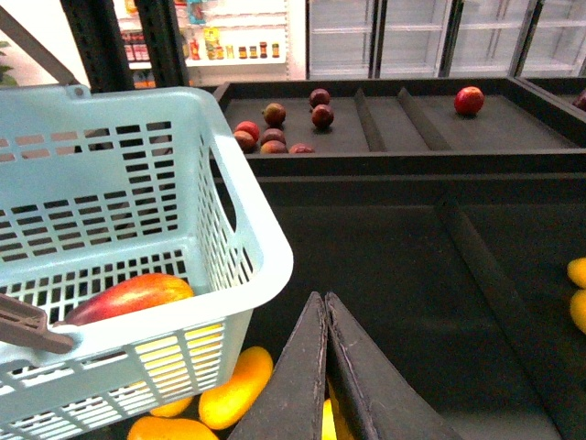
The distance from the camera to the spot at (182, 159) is 41.1 centimeters.
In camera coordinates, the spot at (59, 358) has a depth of 16.0 centimeters.
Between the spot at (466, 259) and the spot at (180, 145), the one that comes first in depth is the spot at (180, 145).
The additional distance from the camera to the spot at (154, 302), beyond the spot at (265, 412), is 27.8 centimeters.
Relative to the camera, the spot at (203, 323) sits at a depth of 18.7 centimeters.
